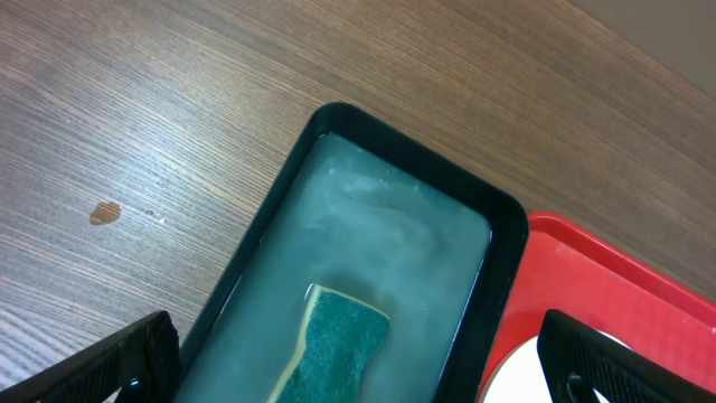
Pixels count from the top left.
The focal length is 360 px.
Is the sponge near (335, 335) less than 90 mm away from the gripper tips or not?

No.

